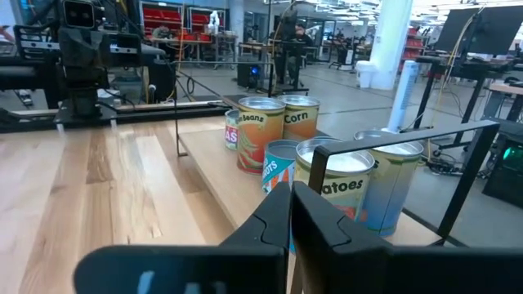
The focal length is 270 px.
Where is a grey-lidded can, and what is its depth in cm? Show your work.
Pixel: (230, 135)
Opposite edges: (232, 109), (232, 149)
Size in the image = 149 - 109 = 40 px
Physical size: about 7.3 cm
Distance from the camera = focal length * physical size / size in the image = 270 * 7.3 / 40 = 49.3 cm
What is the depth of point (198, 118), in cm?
75.5
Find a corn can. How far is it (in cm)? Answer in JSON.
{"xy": [302, 109], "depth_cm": 37.6}
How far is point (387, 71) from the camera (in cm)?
515.3
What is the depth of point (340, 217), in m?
0.072
